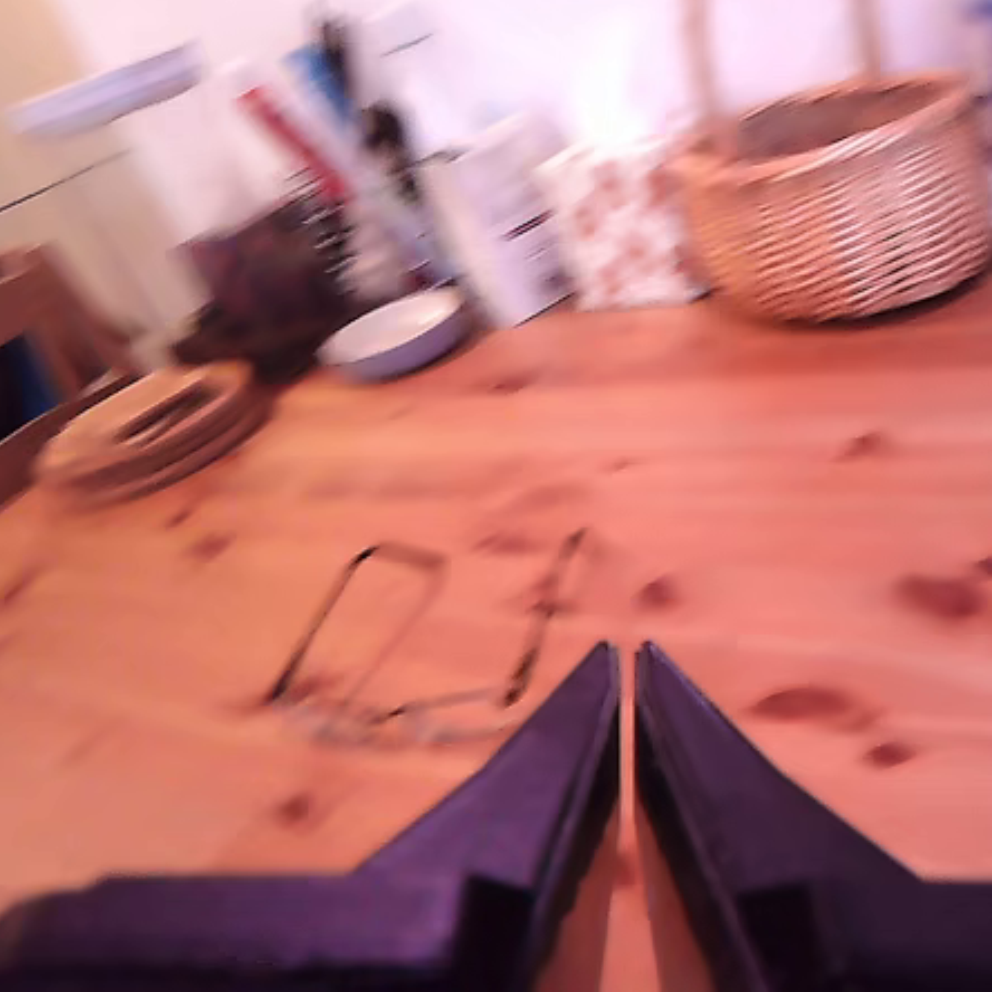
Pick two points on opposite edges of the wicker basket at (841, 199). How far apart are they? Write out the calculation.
Actual size ≈ 16.7 cm
Edge pixels: (702, 127), (971, 98)
Size in the image = √((971 − 702)² + (127 − 98)²) = 271 px
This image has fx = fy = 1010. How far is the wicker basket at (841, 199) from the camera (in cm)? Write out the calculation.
Distance = focal length × actual size ÷ size in the image = 1010 × 16.7 ÷ 271 = 62.2 cm
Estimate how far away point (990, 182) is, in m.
0.655
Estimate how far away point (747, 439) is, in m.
0.592
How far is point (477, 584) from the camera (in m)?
0.548
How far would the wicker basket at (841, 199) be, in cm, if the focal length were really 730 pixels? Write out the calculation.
Distance = focal length × actual size ÷ size in the image = 730 × 16.7 ÷ 271 = 45.0 cm
